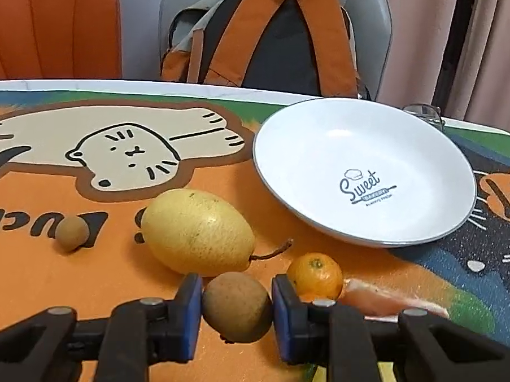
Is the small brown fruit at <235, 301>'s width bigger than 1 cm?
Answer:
Yep.
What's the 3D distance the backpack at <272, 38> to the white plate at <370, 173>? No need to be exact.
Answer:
41 cm.
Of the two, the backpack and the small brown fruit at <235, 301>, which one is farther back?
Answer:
The backpack.
